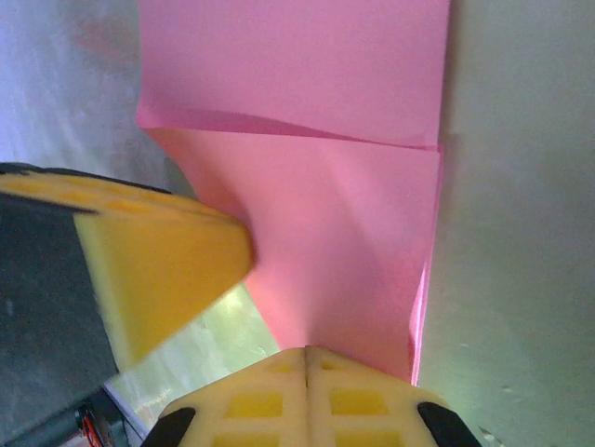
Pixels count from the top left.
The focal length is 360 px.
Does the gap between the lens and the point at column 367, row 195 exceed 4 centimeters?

Yep

